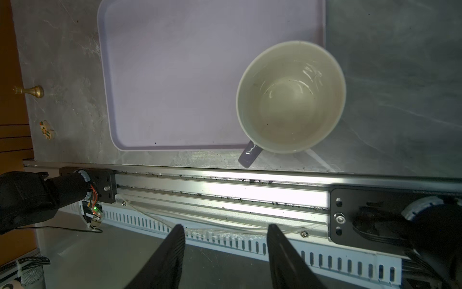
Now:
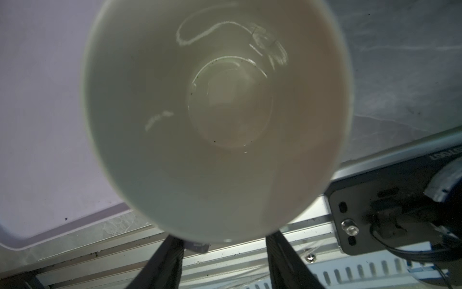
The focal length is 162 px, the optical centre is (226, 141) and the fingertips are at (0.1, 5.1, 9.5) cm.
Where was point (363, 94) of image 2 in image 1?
[372, 131]
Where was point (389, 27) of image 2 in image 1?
[401, 96]
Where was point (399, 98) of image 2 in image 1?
[398, 142]
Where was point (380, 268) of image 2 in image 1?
[356, 268]
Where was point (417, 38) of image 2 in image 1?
[419, 108]
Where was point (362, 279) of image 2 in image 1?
[338, 271]
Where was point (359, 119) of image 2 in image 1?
[366, 147]
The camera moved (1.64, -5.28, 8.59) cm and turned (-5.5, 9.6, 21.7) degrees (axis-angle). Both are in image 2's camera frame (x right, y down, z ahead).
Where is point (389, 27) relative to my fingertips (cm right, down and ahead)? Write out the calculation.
Match in image 1: (401, 96)
Lens distortion: small
Corrected for the turn = (401, 96) rotated by (5.5, -9.6, -21.7) degrees = (330, 35)
Parallax in x = 330 - 389 = -59 px
Pixels from centre = 330 - 226 = 104 px
Depth = (focal length * move right - pixels from centre * move ahead) / parallax = (162 * 1.64 - 104 * 8.59) / (-59) = (265.68 - 893.36) / (-59) = -627.68 / (-59) = 10.6 cm
Right of the camera ≈ 10.7 cm
Down from the camera ≈ -7.0 cm
Offset = (right, down, depth) - fingertips = (10.7, -7.0, 10.6) - (0.1, 5.1, 9.5) = (10.6, -12.1, 1.1) cm
Between the fingers? no
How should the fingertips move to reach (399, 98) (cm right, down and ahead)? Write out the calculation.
Match in image 1: (398, 142)
Lens distortion: small
Corrected for the turn = (398, 142) rotated by (5.5, -9.6, -21.7) degrees = (339, 76)
Parallax in x = 339 - 399 = -60 px
Pixels from centre = 339 - 226 = 113 px
Depth = (focal length * move right - pixels from centre * move ahead) / parallax = (162 * 1.64 - 113 * 8.59) / (-60) = (265.68 - 970.67) / (-60) = -704.99 / (-60) = 11.7 cm
Right of the camera ≈ 12.6 cm
Down from the camera ≈ -2.9 cm
Offset = (right, down, depth) - fingertips = (12.6, -2.9, 11.7) - (0.1, 5.1, 9.5) = (12.5, -8.0, 2.2) cm
Between the fingers? no
